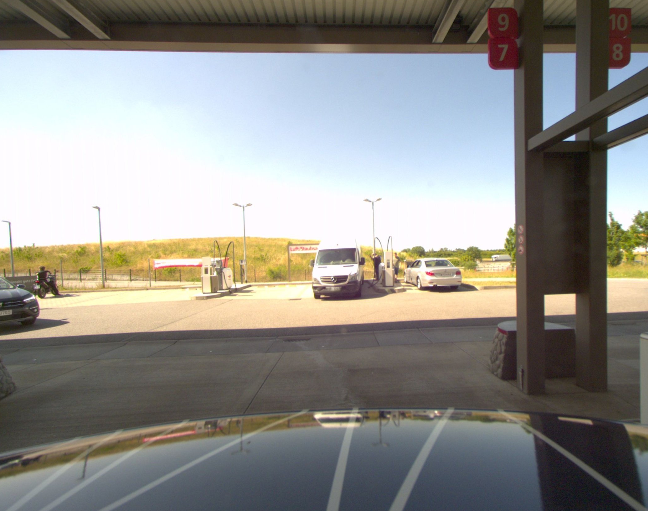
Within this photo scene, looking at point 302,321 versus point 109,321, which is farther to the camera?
point 109,321

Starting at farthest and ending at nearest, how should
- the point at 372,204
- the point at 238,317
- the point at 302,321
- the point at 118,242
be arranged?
1. the point at 118,242
2. the point at 372,204
3. the point at 238,317
4. the point at 302,321

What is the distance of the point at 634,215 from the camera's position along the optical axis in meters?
23.1

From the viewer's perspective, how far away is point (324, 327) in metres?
7.12

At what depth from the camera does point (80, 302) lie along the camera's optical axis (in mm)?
14912

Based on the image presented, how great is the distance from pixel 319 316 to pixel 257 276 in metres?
30.4

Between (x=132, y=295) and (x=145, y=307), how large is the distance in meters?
5.41

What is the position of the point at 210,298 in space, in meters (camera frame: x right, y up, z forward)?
(-4.79, -1.89, 12.71)

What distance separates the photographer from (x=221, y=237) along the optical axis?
204 ft

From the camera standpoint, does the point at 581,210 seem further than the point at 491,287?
No

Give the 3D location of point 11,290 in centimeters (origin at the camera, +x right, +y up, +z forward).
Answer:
(-892, -105, 922)

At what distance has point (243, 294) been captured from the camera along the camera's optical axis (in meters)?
14.9

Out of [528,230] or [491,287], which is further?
[491,287]

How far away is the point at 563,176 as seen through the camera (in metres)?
2.84

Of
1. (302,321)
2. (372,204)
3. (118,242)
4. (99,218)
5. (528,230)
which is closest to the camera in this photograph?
(528,230)

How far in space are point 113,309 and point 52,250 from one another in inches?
1921

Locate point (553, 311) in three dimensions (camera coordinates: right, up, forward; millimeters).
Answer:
(2485, -608, 2760)

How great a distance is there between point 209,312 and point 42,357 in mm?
4373

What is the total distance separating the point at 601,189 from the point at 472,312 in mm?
6002

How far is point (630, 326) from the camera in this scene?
540 centimetres

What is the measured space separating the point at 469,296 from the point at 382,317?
5.16 metres

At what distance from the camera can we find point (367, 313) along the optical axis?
27.9 ft

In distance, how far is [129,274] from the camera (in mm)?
39634
